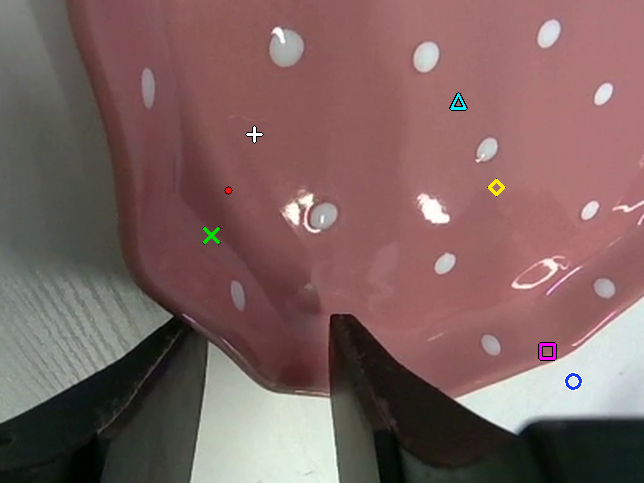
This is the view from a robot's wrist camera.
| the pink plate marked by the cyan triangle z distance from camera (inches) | 5 |
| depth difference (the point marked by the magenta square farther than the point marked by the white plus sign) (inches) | 3 |
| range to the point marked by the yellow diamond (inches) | 6 |
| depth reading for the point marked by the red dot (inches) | 5 |
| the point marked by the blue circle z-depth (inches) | 10 |
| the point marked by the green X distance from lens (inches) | 5 |
